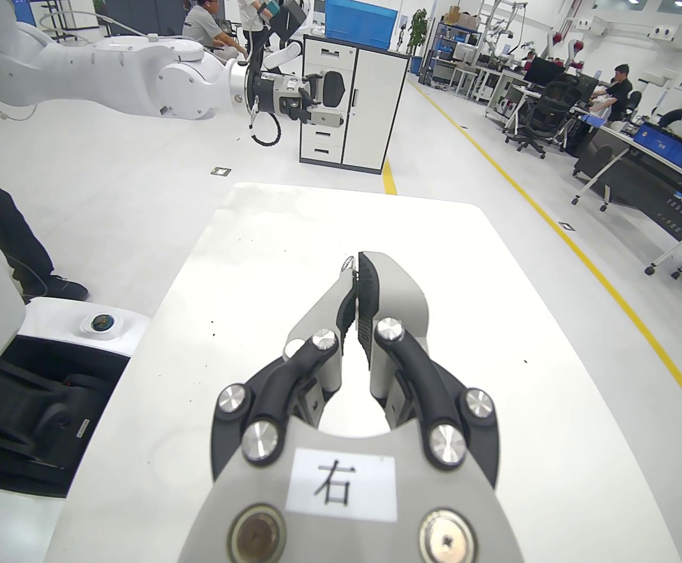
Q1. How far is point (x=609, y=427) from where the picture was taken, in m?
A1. about 0.281 m

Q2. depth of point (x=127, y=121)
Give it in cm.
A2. about 261.2 cm

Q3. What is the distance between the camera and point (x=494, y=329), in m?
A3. about 0.370 m

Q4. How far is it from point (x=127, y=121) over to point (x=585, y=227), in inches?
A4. about 191.5 in

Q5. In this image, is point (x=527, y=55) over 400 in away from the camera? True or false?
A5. false

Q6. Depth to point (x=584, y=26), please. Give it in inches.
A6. about 167.3 in

